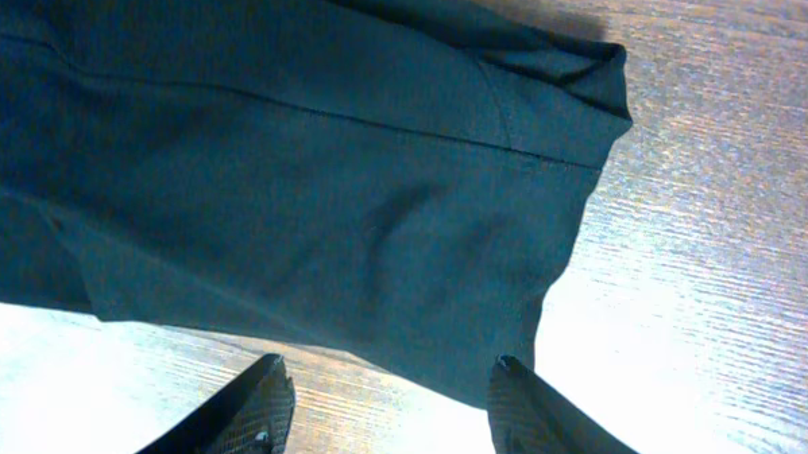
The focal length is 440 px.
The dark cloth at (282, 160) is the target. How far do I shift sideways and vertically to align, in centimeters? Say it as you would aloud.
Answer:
left four centimetres / up two centimetres
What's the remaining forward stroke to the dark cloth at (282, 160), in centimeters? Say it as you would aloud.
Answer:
ten centimetres
